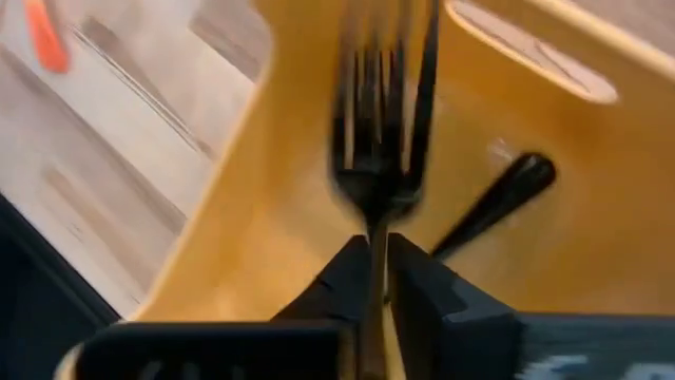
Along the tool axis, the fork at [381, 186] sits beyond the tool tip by 3.5 centimeters.
